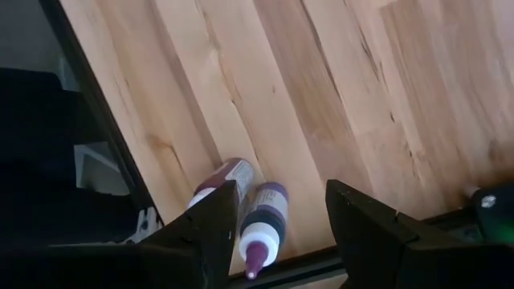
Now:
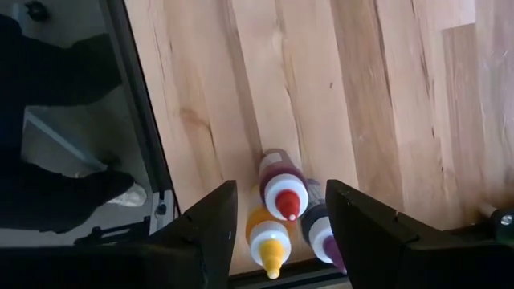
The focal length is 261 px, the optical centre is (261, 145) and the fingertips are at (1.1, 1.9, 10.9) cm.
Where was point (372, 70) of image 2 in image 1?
[312, 67]
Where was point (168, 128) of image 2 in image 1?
[139, 155]
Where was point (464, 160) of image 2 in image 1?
[435, 140]
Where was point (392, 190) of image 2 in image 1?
[359, 184]
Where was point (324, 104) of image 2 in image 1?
[271, 109]
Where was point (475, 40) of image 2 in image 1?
[419, 9]
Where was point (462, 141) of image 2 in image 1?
[427, 120]
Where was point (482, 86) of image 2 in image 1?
[439, 56]
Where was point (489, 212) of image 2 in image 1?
[471, 193]
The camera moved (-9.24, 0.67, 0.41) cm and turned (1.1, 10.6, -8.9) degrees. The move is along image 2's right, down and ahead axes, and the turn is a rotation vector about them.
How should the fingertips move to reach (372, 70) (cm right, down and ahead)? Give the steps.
Match in image 1: (312, 67)
Lens distortion: small
Without the rotation = (312, 67) rotated by (-1.1, -10.6, 8.9) degrees = (274, 79)
Shift in x = 274 - 372 = -98 px
Pixels from centre = 274 - 261 = 13 px
Depth = (focal length * move right - pixels from centre * move ahead) / shift = (261 * (-9.24) - 13 * 0.41) / (-98) = (-2411.64 - 5.33) / (-98) = -2416.97 / (-98) = 24.7 cm
Right of the camera = (x - centre x) * depth / focal length = (372 - 261) * 24.7 / 261 = 10.5 cm
Down from the camera = (y - centre y) * depth / focal length = (70 - 145) * 24.7 / 261 = -7.1 cm
From the fingertips = (right, down, depth) - fingertips = (10.5, -7.1, 24.7) - (1.1, 1.9, 10.9) = (9.4, -9.0, 13.8) cm
Would closing now pinch that exact spot? no
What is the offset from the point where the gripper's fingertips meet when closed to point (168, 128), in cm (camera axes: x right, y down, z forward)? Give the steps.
Match in image 1: (139, 155)
Lens distortion: small
Without the rotation = (139, 155) rotated by (-1.1, -10.6, 8.9) degrees = (73, 136)
Shift in x = 73 - 168 = -95 px
Pixels from centre = 73 - 261 = -188 px
Depth = (focal length * move right - pixels from centre * move ahead) / shift = (261 * (-9.24) - (-188) * 0.41) / (-95) = (-2411.64 - (-77.08)) / (-95) = -2334.56 / (-95) = 24.6 cm
Right of the camera = (x - centre x) * depth / focal length = (168 - 261) * 24.6 / 261 = -8.8 cm
Down from the camera = (y - centre y) * depth / focal length = (128 - 145) * 24.6 / 261 = -1.6 cm
From the fingertips = (right, down, depth) - fingertips = (-8.8, -1.6, 24.6) - (1.1, 1.9, 10.9) = (-9.9, -3.5, 13.7) cm
Would closing now pinch that exact spot? no
